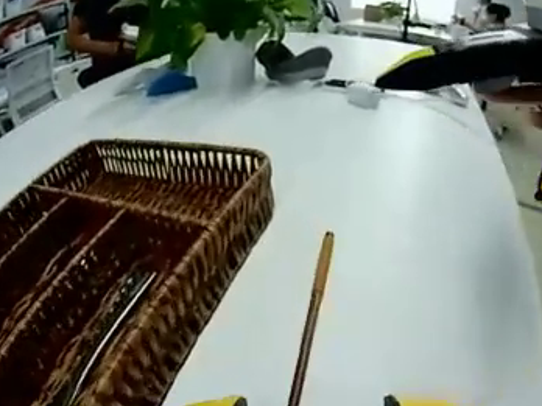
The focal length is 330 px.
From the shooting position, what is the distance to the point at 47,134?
0.604 meters

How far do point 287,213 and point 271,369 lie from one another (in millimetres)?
147

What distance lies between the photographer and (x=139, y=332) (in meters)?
0.139

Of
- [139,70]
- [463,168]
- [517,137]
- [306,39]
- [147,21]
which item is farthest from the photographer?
[517,137]

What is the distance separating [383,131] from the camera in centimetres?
44.2

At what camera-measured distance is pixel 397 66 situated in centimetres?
20.1

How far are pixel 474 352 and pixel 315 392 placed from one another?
10.7 cm

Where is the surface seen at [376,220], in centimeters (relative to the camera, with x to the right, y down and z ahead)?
(9.2, 1.4, 27.8)

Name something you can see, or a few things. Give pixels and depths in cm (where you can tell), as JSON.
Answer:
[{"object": "wicker tray", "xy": [183, 212]}, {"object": "white counter", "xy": [429, 282], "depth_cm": 21.6}, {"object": "long thin brown utensil", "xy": [298, 383], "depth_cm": 16.3}]

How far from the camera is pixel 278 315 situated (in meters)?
0.204

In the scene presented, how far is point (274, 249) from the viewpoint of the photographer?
0.254 m

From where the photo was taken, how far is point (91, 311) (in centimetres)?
20.0

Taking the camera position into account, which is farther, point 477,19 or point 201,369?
point 477,19

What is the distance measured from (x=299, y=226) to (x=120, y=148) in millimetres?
219

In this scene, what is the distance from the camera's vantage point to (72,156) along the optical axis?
332 millimetres

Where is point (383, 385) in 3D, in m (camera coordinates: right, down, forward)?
(0.063, 0.101, 0.157)

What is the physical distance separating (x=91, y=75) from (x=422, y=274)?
64.99 inches

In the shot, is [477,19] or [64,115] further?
[477,19]
